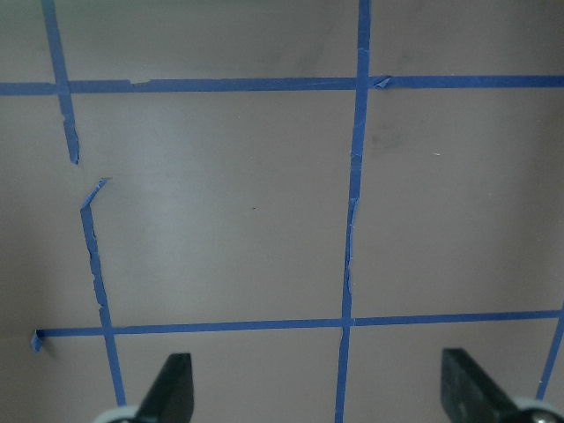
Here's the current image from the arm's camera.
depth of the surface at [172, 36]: 0.32 meters
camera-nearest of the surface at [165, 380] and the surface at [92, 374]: the surface at [165, 380]
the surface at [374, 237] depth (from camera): 0.39 meters
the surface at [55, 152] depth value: 0.35 meters
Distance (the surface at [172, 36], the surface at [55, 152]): 0.14 meters
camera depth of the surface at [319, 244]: 0.39 meters
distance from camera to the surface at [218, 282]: 0.40 meters
